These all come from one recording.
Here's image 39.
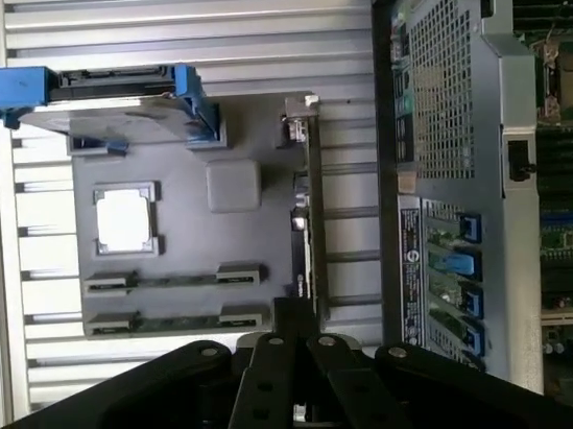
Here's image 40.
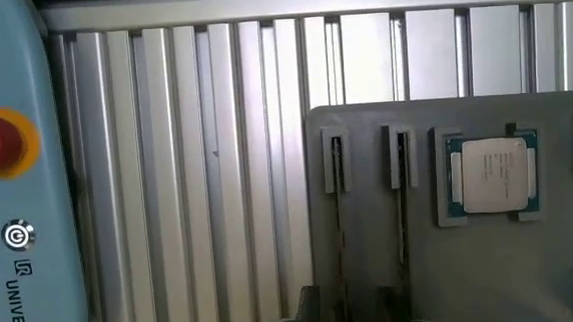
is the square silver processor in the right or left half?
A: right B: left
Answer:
A
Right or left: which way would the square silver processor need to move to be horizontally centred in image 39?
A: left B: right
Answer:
B
